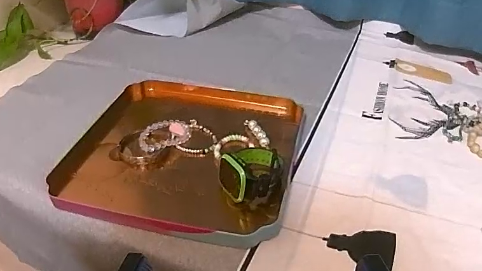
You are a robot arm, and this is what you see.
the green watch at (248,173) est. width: 2.4 inches
